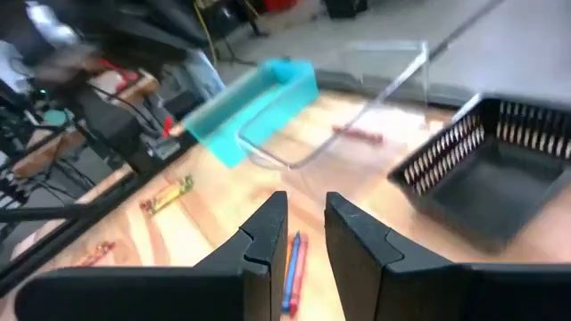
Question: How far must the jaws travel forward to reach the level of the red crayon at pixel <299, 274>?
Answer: 151 millimetres.

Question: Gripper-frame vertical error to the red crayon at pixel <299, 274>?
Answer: Down 167 millimetres.

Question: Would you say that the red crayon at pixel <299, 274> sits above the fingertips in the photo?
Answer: No.

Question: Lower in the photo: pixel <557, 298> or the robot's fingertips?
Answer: Pixel <557, 298>.

